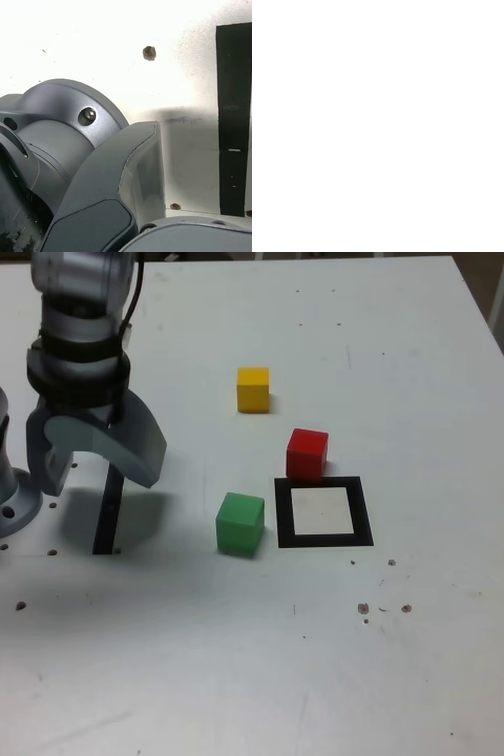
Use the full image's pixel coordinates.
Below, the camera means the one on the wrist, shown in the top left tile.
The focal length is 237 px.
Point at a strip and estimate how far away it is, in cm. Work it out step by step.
Position in the image: (234, 121)
Opposite edges: (218, 118), (249, 119)
Span in the image = sqrt((249 - 218)^2 + (119 - 118)^2) = 31 px
Actual span: about 2.0 cm
Distance = focal length * actual span / span in the image = 237 * 2.0 / 31 = 15.3 cm
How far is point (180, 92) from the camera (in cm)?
15.4
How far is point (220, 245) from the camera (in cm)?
5.5
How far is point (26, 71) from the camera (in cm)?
17.7
